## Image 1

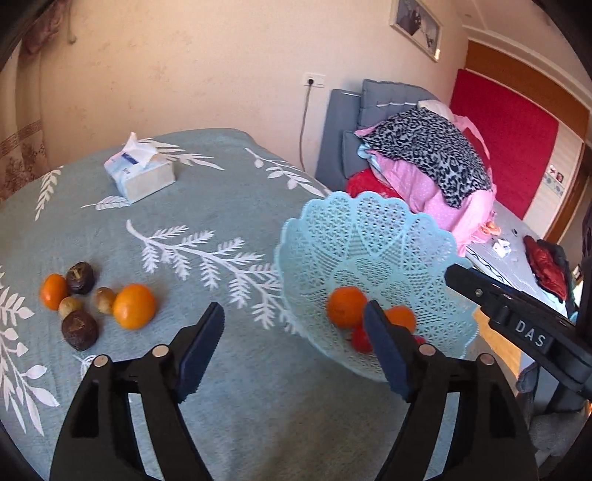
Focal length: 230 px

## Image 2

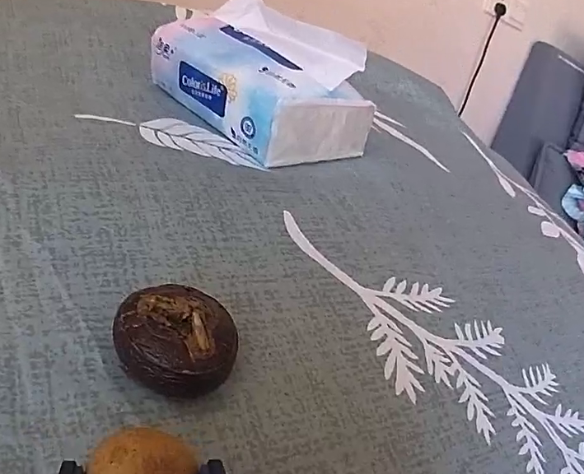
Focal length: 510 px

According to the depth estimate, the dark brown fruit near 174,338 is 14.4 cm from the camera.
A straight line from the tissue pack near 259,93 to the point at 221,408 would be 17.3 cm long.
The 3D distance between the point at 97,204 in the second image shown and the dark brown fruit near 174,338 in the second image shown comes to 9.2 cm.
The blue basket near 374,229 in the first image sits 27.3 cm from the camera.
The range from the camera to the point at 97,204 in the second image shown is 20.8 cm.
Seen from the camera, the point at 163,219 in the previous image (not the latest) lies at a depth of 27.0 cm.
